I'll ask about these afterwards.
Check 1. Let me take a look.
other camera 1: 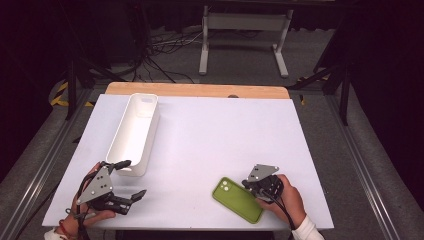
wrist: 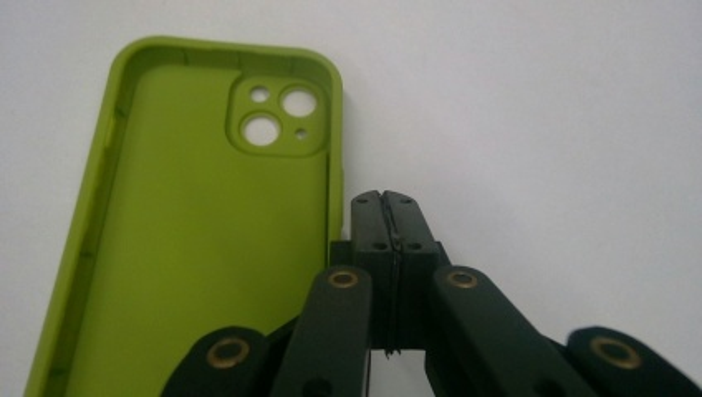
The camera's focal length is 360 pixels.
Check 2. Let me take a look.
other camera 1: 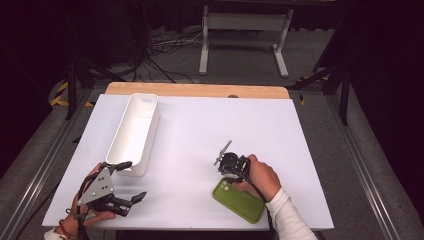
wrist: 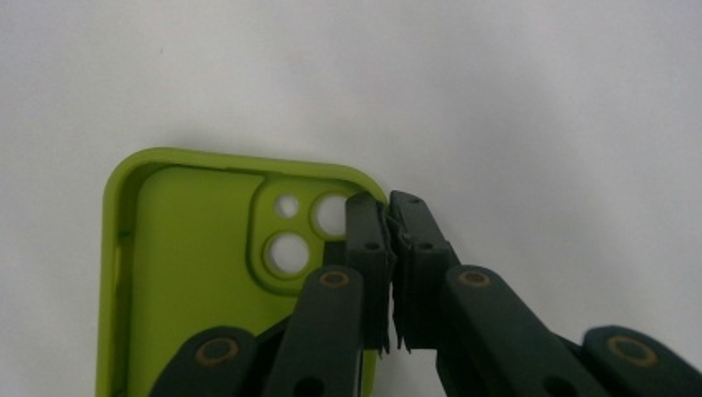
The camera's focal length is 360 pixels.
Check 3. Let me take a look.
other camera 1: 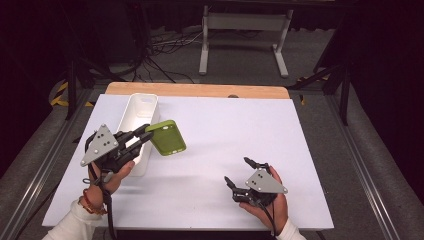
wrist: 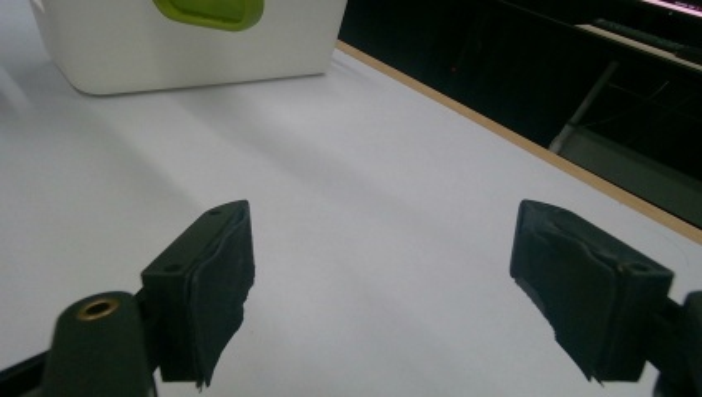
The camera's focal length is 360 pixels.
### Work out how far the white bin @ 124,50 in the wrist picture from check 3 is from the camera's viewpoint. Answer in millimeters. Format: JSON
{"value_mm": 270}

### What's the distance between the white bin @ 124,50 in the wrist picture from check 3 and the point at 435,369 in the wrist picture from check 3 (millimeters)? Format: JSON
{"value_mm": 304}

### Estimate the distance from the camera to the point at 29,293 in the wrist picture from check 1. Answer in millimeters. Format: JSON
{"value_mm": 103}

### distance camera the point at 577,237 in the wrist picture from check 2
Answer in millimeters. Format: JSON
{"value_mm": 116}

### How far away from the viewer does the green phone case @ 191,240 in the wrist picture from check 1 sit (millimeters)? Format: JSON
{"value_mm": 114}

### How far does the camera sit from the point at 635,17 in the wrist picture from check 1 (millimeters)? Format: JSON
{"value_mm": 182}

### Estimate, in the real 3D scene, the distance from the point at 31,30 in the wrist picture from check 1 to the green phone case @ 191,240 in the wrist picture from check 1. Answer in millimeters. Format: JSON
{"value_mm": 102}

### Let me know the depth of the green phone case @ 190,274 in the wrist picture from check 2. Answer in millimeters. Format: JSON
{"value_mm": 110}

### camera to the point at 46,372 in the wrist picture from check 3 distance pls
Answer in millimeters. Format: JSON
{"value_mm": 48}

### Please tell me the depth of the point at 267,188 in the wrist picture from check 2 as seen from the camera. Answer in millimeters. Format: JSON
{"value_mm": 109}

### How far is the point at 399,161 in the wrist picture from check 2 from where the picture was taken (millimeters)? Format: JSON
{"value_mm": 112}

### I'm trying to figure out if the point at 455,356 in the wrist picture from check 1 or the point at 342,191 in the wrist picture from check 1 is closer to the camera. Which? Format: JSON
{"value": "point at 455,356 in the wrist picture from check 1"}

